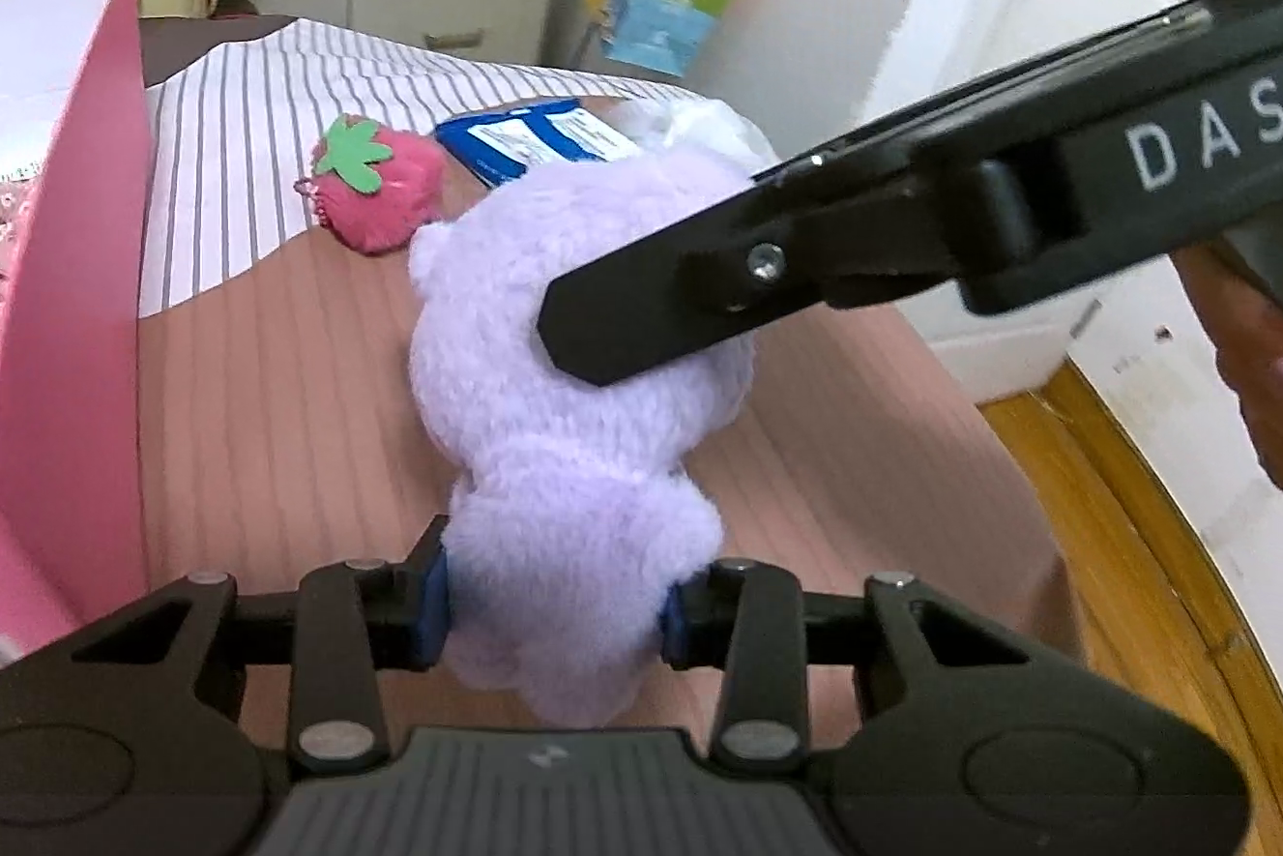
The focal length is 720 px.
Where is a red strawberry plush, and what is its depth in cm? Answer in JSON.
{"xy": [377, 183], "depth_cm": 27.5}
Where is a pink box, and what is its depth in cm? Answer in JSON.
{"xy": [1, 69], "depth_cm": 25.4}
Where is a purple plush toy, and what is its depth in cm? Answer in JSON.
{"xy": [575, 510], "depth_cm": 11.5}
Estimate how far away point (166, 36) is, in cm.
44.0
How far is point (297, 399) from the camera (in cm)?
23.6
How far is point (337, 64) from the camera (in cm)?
42.0
